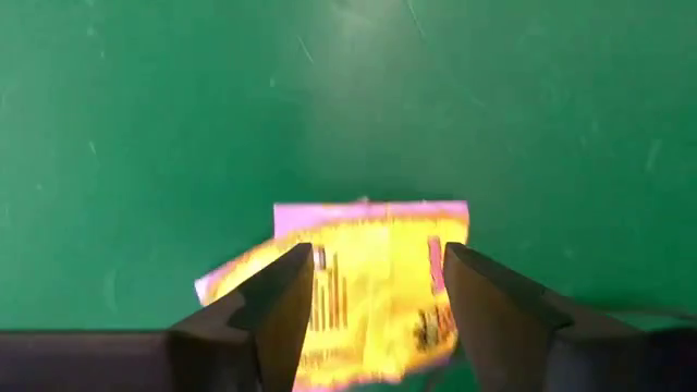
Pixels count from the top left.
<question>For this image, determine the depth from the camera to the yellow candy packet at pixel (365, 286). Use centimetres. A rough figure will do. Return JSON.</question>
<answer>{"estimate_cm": 14}</answer>
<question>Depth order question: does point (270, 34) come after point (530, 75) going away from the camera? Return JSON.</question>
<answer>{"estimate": false}</answer>
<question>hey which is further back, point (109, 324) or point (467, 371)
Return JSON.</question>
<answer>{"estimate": "point (467, 371)"}</answer>
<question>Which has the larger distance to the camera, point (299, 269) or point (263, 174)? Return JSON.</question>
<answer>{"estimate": "point (263, 174)"}</answer>
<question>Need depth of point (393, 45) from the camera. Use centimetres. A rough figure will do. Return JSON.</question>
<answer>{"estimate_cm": 14}</answer>
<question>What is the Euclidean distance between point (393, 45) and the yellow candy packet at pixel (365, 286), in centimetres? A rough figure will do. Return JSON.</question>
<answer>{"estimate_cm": 10}</answer>
